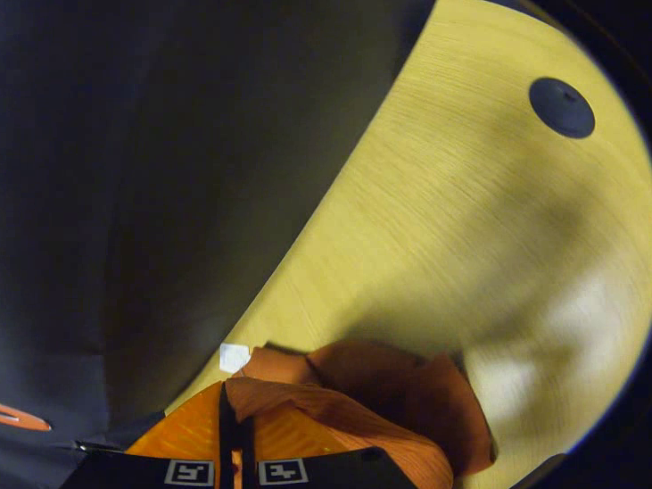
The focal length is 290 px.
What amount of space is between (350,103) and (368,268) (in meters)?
0.159

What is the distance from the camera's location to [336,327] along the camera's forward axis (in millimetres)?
270

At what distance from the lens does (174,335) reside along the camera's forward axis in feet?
0.849

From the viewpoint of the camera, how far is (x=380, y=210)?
0.250m

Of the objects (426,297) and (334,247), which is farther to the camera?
(334,247)

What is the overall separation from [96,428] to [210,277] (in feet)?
1.845

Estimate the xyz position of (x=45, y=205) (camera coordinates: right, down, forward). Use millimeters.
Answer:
(-135, -25, 90)

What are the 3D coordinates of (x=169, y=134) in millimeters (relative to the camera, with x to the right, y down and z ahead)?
(-77, -68, 124)

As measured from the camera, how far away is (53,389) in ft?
0.585

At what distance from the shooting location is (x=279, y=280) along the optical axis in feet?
1.060

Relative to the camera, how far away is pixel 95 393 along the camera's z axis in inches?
9.11

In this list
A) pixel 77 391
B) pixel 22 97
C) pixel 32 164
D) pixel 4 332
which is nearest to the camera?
pixel 22 97

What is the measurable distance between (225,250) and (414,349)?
17.9 centimetres

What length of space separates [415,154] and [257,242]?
0.537 feet

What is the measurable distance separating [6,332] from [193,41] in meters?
0.258

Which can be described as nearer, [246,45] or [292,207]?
[246,45]

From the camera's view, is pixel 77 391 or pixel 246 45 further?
pixel 77 391

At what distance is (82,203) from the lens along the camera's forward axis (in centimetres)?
10.7

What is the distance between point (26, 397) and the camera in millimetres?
156

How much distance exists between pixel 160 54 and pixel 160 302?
210 millimetres

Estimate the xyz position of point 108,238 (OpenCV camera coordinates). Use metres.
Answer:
(-0.125, -0.005, 0.132)

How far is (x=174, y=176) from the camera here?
14.3 centimetres

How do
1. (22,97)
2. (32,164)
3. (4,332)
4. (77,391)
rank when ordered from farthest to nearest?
(77,391), (4,332), (32,164), (22,97)
